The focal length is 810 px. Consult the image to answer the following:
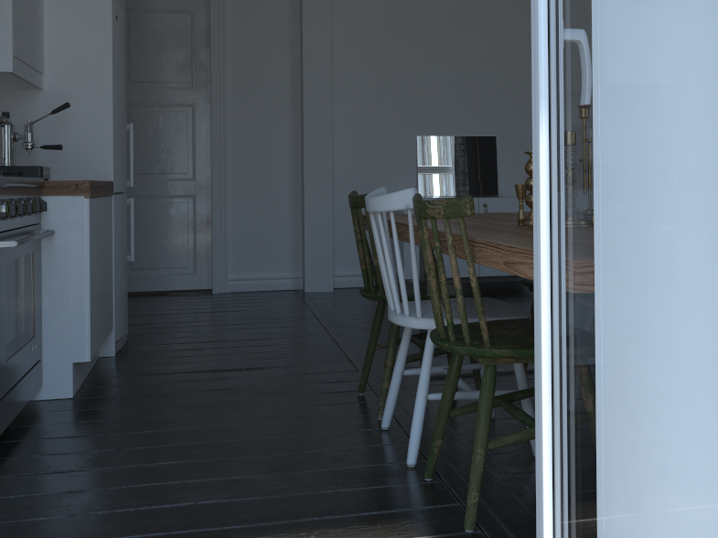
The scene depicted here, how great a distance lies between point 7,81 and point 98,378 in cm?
151

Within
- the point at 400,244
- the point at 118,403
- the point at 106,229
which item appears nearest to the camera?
the point at 118,403

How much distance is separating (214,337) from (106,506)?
2.37 m

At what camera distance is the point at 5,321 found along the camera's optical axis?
2.74 meters

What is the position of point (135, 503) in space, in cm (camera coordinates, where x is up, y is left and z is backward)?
(-62, 60, -228)

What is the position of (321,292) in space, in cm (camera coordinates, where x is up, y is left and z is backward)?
(-18, 29, -639)

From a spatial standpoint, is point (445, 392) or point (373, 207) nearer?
point (445, 392)

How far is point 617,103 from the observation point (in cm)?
1385

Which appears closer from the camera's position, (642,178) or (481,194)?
(481,194)

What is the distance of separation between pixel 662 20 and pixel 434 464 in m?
13.7

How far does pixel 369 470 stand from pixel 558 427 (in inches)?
175

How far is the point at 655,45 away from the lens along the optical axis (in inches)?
551

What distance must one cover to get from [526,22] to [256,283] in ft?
10.4

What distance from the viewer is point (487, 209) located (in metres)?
6.21

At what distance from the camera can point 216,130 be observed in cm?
630

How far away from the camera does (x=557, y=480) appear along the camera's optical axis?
6.44 meters

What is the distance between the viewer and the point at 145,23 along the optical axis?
620cm

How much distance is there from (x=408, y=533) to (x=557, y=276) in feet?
16.6

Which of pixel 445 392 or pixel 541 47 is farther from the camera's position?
pixel 445 392

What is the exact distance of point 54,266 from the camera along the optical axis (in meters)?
3.32

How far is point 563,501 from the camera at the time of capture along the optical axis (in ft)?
39.9

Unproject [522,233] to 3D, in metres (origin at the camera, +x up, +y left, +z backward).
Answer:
(0.10, -0.45, -2.20)

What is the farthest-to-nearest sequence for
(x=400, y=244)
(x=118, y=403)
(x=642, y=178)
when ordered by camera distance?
1. (x=642, y=178)
2. (x=400, y=244)
3. (x=118, y=403)
